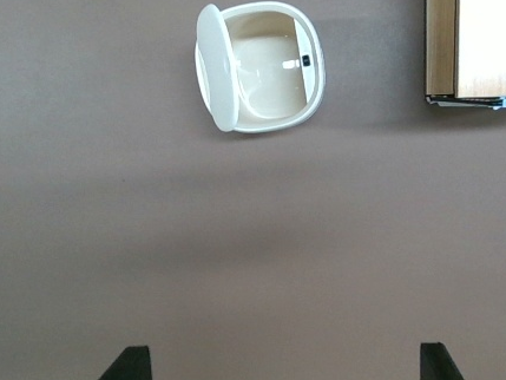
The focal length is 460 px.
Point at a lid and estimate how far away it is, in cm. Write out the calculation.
Location: (212, 35)
Edges: (205, 8), (232, 129)
Span in pixels = √((232 - 205)² + (129 - 8)²) = 124 px
Real span ≈ 11.5 cm
Depth = focal length · real span / span in pixels = 460 · 11.5 / 124 = 42.7 cm
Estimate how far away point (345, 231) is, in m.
0.642
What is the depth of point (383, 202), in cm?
63.3
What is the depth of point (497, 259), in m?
0.644
